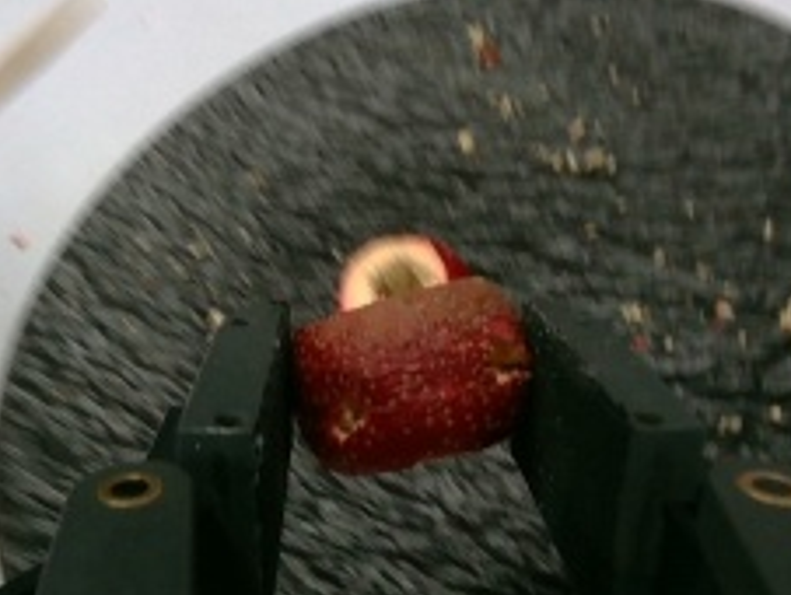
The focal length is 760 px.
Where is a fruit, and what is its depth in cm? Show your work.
Location: (414, 362)
Edge pixels: (298, 407), (525, 350)
Span in pixels = √((525 − 298)² + (407 − 350)²) = 234 px
Physical span ≈ 2.9 cm
Depth = focal length × physical span ÷ span in pixels = 760 × 2.9 ÷ 234 = 9.4 cm
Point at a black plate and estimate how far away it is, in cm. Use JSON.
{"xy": [694, 173], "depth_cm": 16.5}
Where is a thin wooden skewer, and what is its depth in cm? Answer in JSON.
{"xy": [50, 33], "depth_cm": 36.2}
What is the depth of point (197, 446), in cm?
7.2
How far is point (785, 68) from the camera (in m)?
0.162
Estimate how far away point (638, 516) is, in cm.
7.2
